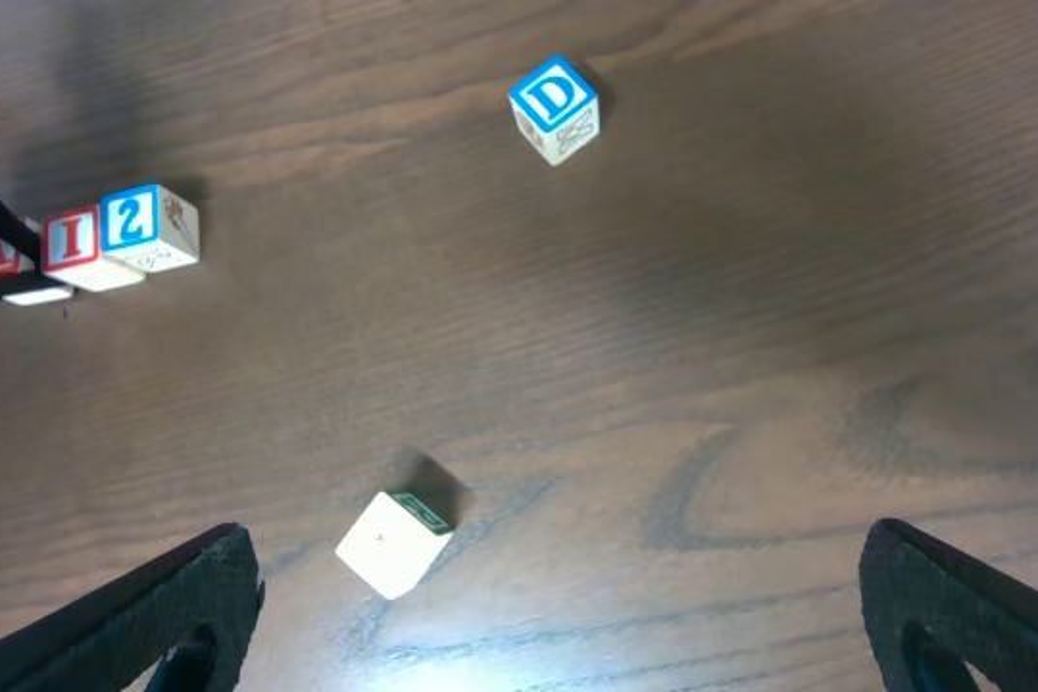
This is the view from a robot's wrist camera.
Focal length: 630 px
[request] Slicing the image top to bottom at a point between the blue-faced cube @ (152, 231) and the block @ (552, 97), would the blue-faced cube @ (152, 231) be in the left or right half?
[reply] Left.
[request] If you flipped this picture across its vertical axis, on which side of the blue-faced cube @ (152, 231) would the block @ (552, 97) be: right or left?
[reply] Left.
